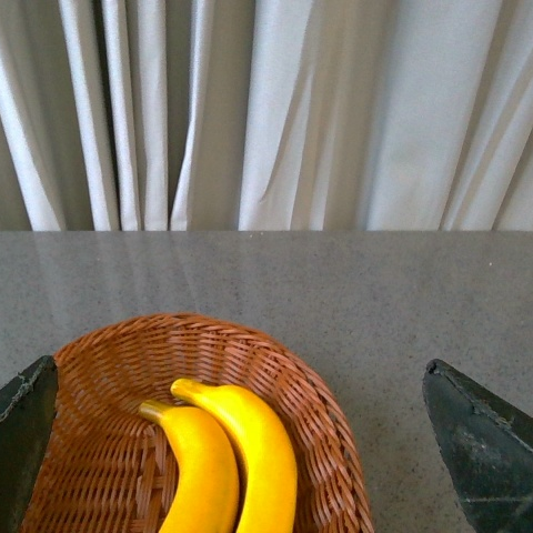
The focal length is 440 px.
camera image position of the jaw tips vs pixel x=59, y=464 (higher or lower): Higher.
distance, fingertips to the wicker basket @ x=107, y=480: 0.258 m.
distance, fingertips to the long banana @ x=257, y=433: 0.206 m.
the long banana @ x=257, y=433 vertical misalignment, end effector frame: 0.166 m down.
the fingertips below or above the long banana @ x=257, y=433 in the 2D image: Above.
